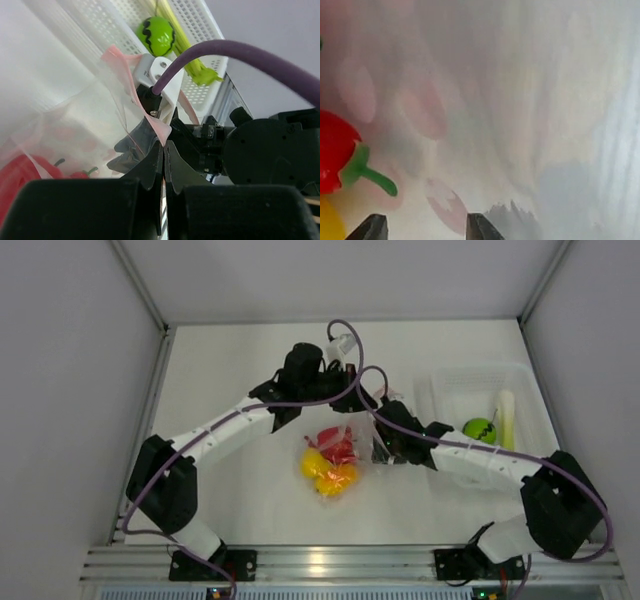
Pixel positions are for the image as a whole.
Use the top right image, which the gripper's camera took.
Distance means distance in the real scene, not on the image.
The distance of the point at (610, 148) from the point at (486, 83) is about six centimetres.
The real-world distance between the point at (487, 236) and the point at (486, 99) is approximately eight centimetres.
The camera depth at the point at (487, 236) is twelve centimetres.
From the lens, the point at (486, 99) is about nineteen centimetres away.
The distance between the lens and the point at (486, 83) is nineteen centimetres.
